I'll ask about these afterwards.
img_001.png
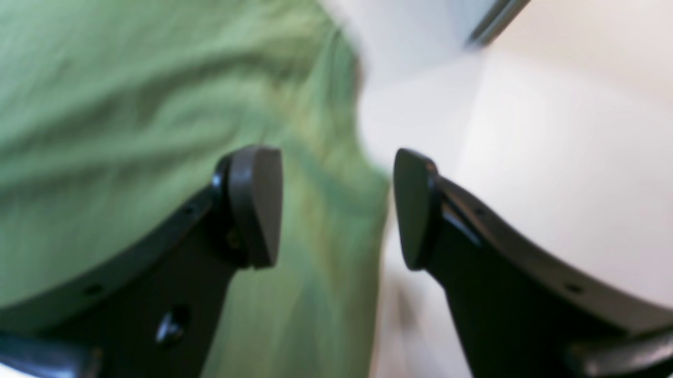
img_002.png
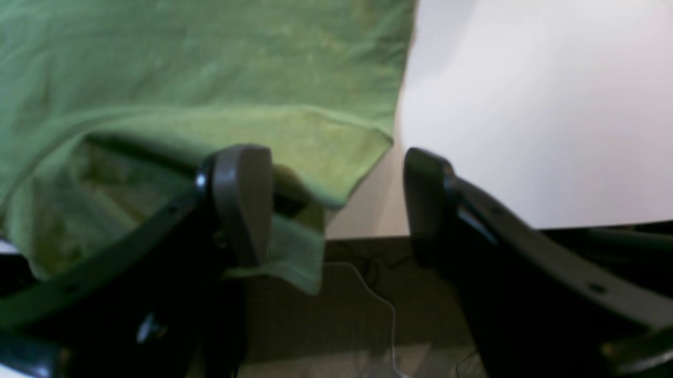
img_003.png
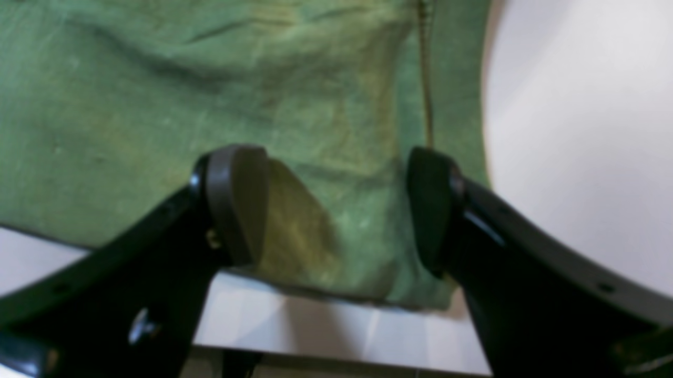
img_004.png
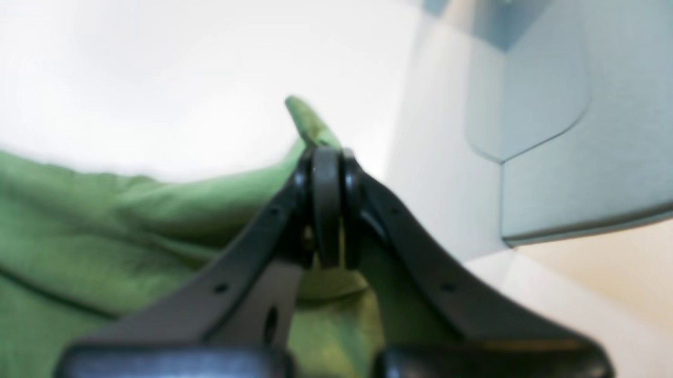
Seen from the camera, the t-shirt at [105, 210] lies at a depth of 198 mm.
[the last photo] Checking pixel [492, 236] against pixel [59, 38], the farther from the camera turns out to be pixel [492, 236].
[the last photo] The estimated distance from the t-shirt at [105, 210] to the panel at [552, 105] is 407 mm.
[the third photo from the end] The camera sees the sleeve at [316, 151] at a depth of 147 mm.
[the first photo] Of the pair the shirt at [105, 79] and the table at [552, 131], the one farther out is the table.
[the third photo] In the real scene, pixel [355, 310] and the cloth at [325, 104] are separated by 81 mm, point to point.
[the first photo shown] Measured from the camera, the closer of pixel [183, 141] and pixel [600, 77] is pixel [183, 141].
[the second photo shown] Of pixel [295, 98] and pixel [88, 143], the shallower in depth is pixel [88, 143].
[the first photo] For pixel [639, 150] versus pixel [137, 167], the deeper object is pixel [639, 150].
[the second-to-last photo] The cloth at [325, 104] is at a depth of 105 mm.
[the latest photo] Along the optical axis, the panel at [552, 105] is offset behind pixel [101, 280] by 108 mm.
